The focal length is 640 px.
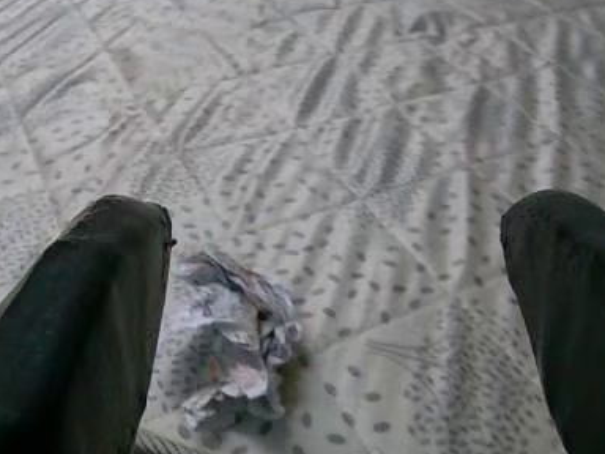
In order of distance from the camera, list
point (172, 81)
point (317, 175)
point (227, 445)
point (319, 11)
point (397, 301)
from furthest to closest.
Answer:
point (319, 11)
point (172, 81)
point (317, 175)
point (397, 301)
point (227, 445)

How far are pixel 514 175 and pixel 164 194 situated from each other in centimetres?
25.8

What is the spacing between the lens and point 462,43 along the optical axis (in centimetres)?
63.6

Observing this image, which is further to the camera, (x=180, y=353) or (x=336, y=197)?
(x=336, y=197)

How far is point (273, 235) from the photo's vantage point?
0.42 m

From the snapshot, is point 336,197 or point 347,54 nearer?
point 336,197

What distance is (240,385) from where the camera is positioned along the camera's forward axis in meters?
0.30

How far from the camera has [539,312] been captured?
0.09 metres

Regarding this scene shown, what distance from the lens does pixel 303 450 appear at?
0.32 meters

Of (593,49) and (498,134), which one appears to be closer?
(498,134)

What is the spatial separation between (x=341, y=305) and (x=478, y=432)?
101 mm

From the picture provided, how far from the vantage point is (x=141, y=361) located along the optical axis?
8.7 centimetres

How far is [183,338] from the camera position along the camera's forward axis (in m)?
0.36

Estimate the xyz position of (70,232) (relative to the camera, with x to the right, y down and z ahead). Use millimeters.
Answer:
(-30, 1, 82)

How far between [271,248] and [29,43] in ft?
1.20

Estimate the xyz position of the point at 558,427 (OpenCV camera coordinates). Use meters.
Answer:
(0.035, 0.027, 0.090)

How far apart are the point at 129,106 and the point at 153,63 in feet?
0.25

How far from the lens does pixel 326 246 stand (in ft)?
1.36

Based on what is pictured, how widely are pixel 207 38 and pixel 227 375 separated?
411 millimetres

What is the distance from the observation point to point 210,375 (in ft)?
1.06

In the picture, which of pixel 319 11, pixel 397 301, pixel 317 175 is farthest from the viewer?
pixel 319 11

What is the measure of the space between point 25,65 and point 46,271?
0.57 meters

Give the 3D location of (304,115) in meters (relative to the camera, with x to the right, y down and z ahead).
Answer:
(0.002, -0.092, 0.528)
